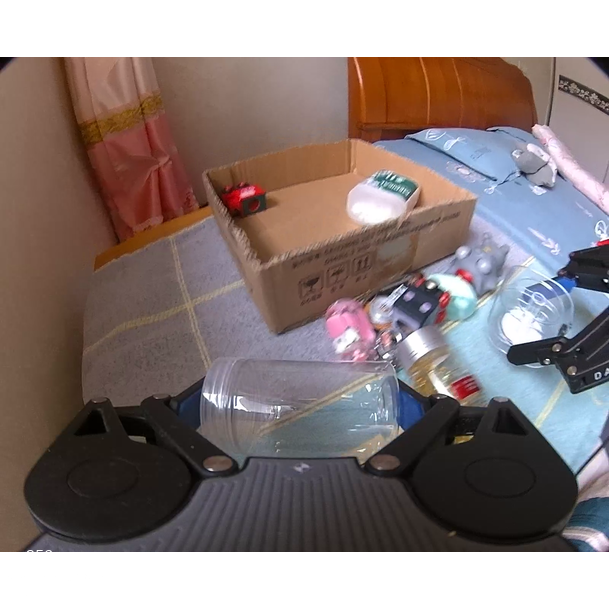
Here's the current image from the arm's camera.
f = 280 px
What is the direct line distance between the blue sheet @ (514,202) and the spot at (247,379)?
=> about 92.5cm
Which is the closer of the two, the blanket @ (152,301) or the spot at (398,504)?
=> the spot at (398,504)
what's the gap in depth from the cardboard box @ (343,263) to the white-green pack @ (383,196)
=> about 6.6cm
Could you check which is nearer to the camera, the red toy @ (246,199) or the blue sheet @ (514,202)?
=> the red toy
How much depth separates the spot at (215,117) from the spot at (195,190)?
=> about 15.5cm
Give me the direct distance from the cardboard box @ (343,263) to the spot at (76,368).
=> about 35.0cm
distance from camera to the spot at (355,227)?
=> about 31.7cm
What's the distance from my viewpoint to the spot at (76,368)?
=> about 27.8cm
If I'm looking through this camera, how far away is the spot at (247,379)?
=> about 12.1cm
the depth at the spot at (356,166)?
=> about 42.6cm
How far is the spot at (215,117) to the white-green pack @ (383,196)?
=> about 86.3cm
